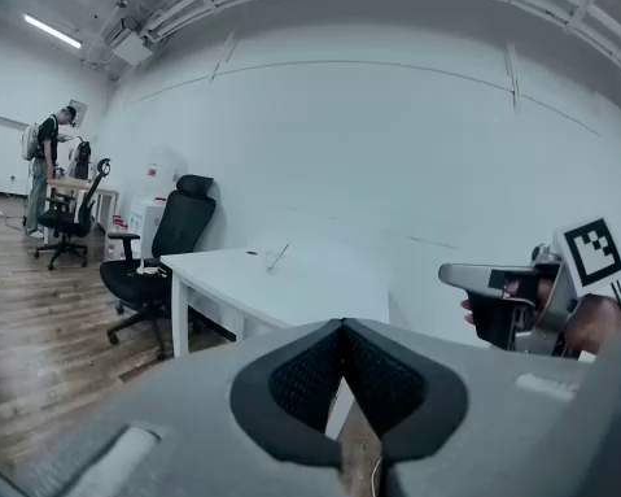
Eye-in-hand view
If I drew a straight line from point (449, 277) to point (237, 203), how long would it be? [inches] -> 55 in.
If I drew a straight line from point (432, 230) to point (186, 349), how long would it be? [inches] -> 53 in.
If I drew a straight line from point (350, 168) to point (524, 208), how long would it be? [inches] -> 41 in.
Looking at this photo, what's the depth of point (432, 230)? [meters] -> 0.90 m.
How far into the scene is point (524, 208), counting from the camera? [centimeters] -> 67 cm.
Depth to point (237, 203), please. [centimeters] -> 135 cm.
